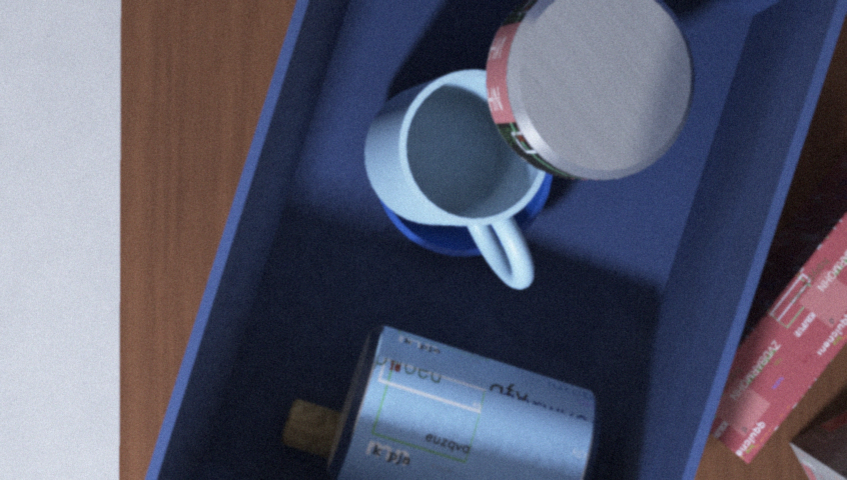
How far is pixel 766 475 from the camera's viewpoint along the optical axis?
0.737m

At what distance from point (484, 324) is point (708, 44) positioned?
17.6 cm

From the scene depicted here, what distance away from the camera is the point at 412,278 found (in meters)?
0.731

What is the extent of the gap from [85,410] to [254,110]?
0.683 metres

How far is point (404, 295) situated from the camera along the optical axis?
0.731m

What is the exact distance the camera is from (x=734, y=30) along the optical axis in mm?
728

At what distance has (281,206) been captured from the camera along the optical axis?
28.13 inches

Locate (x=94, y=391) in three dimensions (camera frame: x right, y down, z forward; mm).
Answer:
(-298, 137, 1339)

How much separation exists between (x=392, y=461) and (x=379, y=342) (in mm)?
53

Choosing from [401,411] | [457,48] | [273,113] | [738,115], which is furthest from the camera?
[457,48]

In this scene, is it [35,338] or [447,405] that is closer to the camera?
[447,405]

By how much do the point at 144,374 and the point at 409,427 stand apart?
0.164 metres

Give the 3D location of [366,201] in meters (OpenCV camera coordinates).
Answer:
(-0.028, -0.019, 0.730)

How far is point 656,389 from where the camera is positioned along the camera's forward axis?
67.0 centimetres

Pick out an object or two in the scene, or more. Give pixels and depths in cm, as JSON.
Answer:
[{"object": "mug", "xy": [453, 168], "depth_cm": 71.0}]

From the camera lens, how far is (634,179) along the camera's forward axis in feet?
2.395

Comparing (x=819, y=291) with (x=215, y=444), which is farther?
(x=215, y=444)

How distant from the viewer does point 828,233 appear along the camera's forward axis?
0.648m
